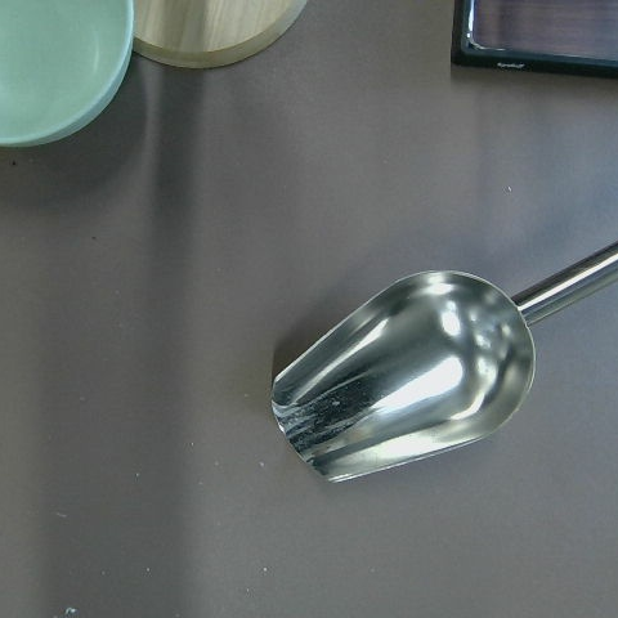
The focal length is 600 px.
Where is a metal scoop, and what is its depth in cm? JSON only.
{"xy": [408, 374], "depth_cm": 33.4}
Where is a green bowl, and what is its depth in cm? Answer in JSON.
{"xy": [1, 59], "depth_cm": 34.7}
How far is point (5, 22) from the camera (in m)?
0.346
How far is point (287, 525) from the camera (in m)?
0.359
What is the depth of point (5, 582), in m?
0.356
